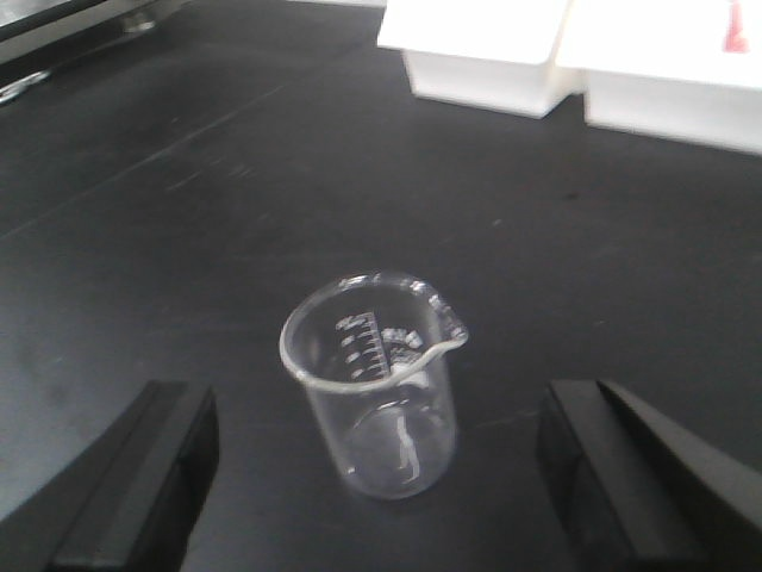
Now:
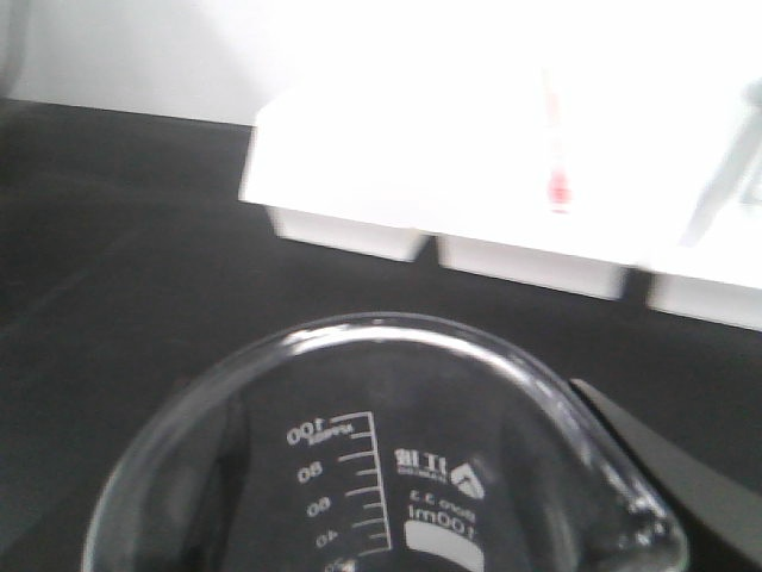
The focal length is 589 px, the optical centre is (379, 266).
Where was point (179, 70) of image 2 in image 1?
out of view
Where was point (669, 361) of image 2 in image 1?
out of view
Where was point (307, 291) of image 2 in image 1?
[433, 138]
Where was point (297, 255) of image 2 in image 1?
[428, 110]
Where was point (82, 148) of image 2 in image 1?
[245, 25]
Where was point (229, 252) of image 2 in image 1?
[362, 105]
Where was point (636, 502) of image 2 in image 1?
on the gripper
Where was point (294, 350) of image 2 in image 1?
moved
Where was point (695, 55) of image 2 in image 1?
out of view
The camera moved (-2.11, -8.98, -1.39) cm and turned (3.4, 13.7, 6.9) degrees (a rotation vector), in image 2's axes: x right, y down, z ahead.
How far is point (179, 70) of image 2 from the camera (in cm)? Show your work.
Match in image 1: out of view, so can't triangulate
Estimated depth ≈ 76.7 cm
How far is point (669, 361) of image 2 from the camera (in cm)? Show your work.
Match in image 1: out of view, so can't triangulate
Estimated depth ≈ 38.0 cm
